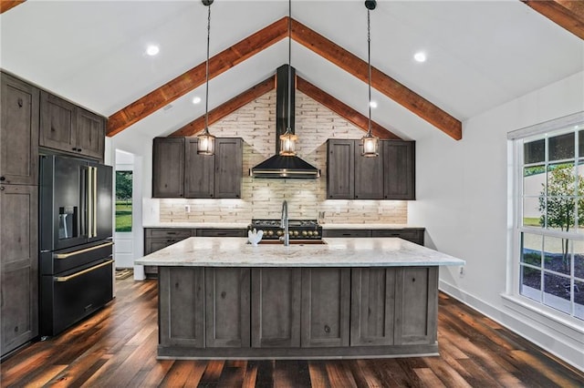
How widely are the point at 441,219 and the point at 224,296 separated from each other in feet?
12.1

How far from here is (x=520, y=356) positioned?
2773mm

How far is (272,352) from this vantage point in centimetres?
274

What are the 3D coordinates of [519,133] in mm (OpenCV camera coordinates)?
(2406, -641, 3293)

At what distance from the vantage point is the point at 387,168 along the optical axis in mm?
5762

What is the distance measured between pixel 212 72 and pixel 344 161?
274cm

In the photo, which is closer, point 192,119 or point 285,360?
point 285,360

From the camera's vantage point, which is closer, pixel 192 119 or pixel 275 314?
pixel 275 314

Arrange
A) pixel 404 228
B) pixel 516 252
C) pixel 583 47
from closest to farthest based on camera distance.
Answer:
pixel 583 47
pixel 516 252
pixel 404 228

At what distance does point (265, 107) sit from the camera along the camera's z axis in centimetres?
599

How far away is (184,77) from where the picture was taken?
165 inches

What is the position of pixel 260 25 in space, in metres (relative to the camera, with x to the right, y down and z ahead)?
(-0.41, -2.18, 4.01)

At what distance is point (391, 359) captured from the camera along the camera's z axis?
9.05 ft

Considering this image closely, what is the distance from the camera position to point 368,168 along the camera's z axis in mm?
5719

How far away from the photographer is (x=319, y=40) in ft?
13.7

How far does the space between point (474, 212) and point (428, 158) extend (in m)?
1.51

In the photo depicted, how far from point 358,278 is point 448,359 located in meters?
1.05

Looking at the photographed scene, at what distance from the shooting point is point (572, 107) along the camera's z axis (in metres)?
2.69

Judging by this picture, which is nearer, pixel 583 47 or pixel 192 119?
pixel 583 47

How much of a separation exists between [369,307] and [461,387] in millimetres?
853

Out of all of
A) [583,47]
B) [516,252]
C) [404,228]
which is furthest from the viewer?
[404,228]

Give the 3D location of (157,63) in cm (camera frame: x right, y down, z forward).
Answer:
(-157, -153, 364)

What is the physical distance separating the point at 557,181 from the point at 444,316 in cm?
190
